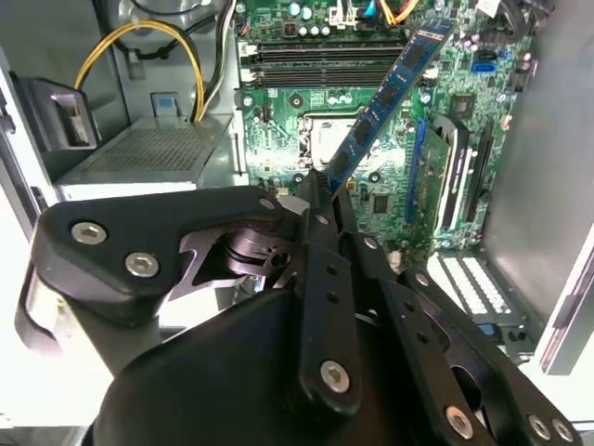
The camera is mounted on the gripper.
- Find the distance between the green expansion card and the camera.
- 12.1 in
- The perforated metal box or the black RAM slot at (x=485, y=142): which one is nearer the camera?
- The perforated metal box
